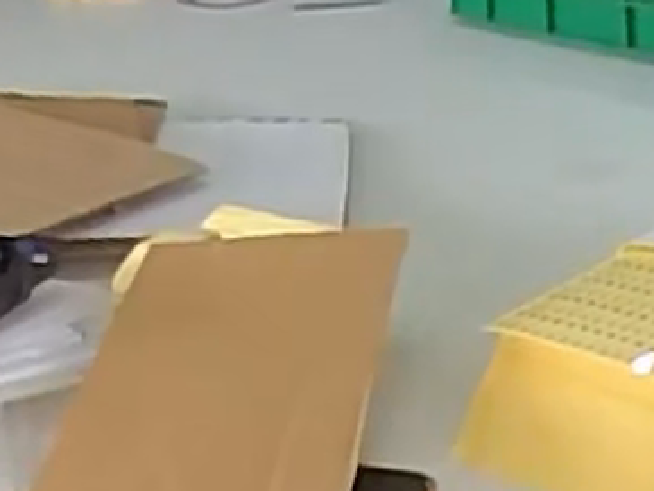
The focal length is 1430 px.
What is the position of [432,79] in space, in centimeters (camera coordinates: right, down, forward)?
(10.3, -16.1, 138.7)

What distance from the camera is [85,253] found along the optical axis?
0.859m

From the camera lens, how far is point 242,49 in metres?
1.524

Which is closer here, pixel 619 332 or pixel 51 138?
pixel 619 332

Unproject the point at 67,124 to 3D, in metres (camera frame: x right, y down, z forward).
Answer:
(-0.183, -0.086, 1.026)

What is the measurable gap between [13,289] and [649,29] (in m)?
0.700

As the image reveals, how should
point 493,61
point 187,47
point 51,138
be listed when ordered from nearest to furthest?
point 51,138 → point 493,61 → point 187,47

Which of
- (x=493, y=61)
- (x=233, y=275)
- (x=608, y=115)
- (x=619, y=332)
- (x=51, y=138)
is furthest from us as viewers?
(x=493, y=61)

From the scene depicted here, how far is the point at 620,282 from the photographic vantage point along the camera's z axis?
0.716 m

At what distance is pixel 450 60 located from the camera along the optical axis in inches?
54.63

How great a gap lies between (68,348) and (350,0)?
884 mm

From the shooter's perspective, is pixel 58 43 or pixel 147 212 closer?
pixel 147 212

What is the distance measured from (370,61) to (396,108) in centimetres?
7.3

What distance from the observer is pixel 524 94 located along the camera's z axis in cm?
127.2

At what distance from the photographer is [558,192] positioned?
3.568 feet

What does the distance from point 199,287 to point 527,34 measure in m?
0.664

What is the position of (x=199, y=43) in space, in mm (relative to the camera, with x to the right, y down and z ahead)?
(-137, -217, 1547)

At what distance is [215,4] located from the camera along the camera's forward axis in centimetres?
152.1

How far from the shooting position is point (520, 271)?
777 millimetres

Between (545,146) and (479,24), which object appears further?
(479,24)

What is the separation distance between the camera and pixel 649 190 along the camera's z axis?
3.403 feet

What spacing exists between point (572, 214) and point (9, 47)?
0.806 meters

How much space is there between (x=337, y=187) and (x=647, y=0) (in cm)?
32.9
